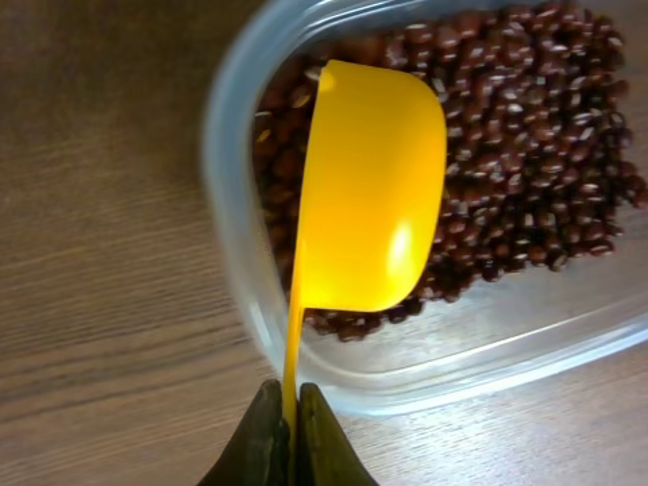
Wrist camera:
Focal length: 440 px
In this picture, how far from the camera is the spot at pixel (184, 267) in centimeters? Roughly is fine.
17 cm
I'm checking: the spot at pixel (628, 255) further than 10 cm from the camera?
yes
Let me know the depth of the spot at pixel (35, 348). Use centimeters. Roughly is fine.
17 cm
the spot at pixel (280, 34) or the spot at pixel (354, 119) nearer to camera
the spot at pixel (354, 119)
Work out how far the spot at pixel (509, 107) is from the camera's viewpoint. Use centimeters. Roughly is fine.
15 cm
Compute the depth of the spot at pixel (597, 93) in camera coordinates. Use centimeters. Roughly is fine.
16 cm
